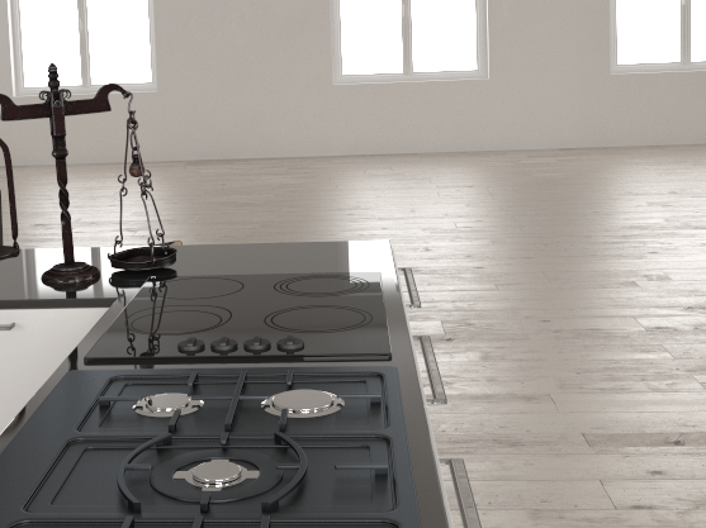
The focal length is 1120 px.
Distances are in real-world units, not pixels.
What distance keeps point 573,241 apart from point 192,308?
18.4 feet

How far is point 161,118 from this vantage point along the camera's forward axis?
42.4ft

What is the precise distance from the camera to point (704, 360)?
16.0 feet

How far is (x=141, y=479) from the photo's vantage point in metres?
1.36

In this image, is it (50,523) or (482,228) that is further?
(482,228)

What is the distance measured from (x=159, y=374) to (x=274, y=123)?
1135cm

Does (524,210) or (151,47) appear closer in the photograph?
(524,210)

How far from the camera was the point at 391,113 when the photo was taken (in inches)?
509

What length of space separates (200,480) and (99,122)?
12.1 m

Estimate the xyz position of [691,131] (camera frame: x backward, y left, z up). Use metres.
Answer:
(-12.99, -3.80, 1.52)

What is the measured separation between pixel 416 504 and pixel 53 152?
1454 mm

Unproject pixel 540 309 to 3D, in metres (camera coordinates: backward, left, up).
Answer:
(-5.75, -0.92, -0.22)

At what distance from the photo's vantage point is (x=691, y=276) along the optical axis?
6.40 metres

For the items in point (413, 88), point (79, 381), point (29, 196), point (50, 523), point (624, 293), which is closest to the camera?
point (50, 523)

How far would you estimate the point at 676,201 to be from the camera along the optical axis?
897cm

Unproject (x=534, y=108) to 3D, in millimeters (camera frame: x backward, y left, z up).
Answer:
(-12926, -2061, 1787)

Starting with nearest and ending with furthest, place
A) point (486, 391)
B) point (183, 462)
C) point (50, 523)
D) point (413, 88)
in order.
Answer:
point (50, 523)
point (183, 462)
point (486, 391)
point (413, 88)

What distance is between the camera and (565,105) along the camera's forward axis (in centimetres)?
1292

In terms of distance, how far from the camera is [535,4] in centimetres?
1268

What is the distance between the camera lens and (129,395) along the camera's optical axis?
167 cm

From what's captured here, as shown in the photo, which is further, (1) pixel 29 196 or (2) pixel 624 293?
(1) pixel 29 196

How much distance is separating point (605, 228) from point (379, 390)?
6.48 metres

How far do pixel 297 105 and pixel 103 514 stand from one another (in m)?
11.8
